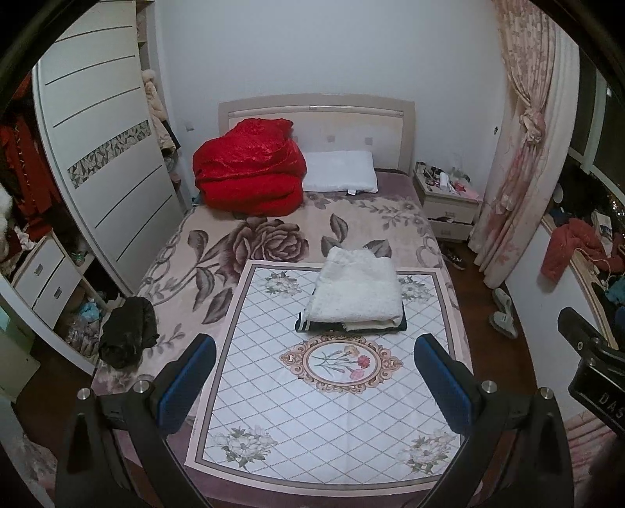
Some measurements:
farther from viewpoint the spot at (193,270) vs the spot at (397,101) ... the spot at (397,101)
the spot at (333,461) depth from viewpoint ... 0.45 metres
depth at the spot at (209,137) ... 1.65 metres
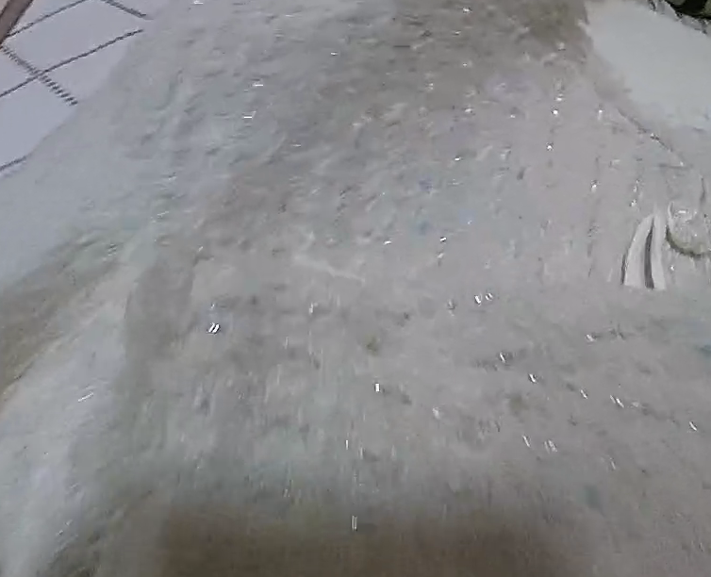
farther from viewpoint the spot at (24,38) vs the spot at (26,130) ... the spot at (24,38)
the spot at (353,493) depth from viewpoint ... 0.17 metres
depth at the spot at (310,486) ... 0.17 metres
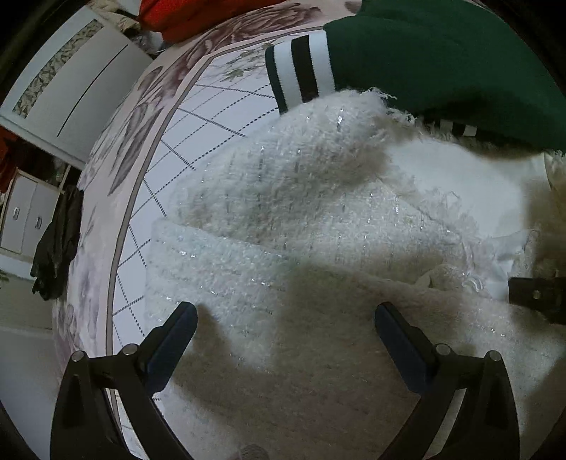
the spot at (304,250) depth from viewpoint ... 0.12 metres
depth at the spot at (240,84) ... 0.24 metres
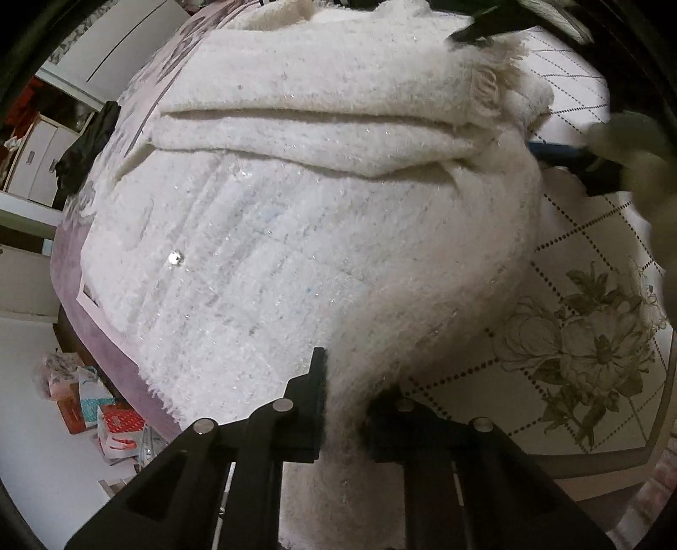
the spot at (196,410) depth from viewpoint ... 0.15 metres
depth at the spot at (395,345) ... 0.10 metres
